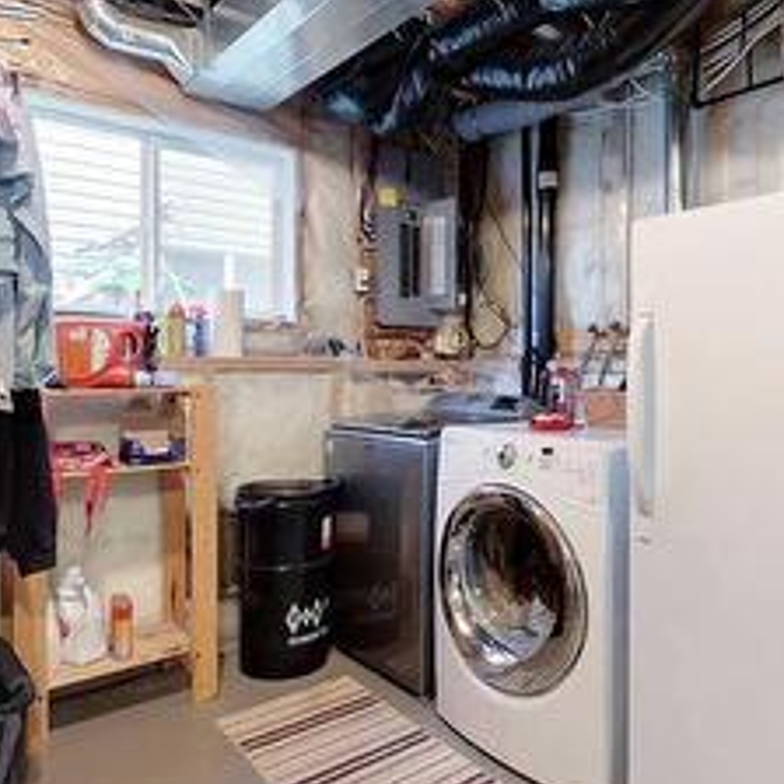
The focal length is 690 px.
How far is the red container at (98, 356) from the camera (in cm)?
208.8
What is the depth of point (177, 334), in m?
2.475
